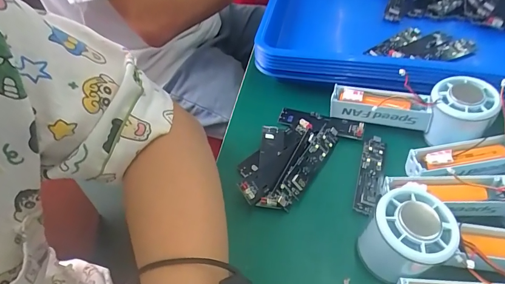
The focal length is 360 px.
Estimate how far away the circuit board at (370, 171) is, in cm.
34.4
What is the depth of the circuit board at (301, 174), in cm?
34.1
